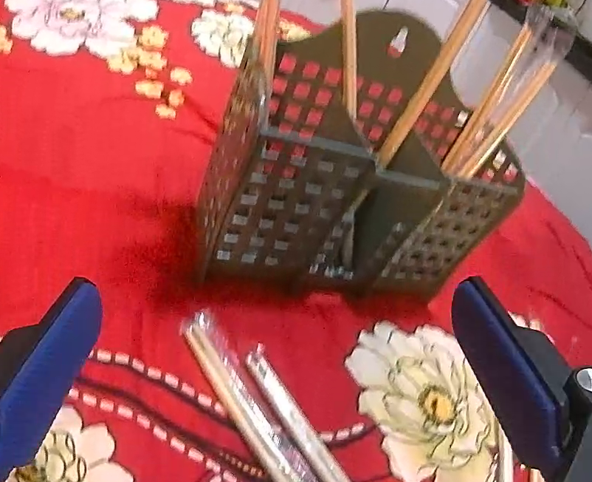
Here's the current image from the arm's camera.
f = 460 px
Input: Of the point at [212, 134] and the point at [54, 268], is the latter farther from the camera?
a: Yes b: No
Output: b: No
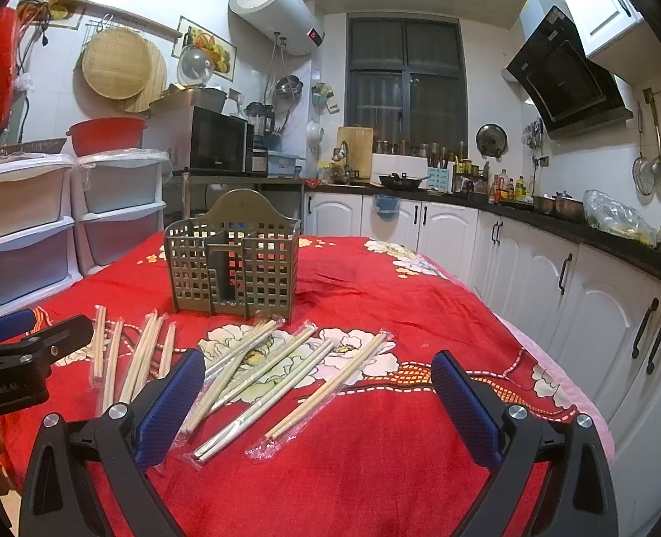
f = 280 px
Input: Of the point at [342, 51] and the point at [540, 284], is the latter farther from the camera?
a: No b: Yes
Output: a: No
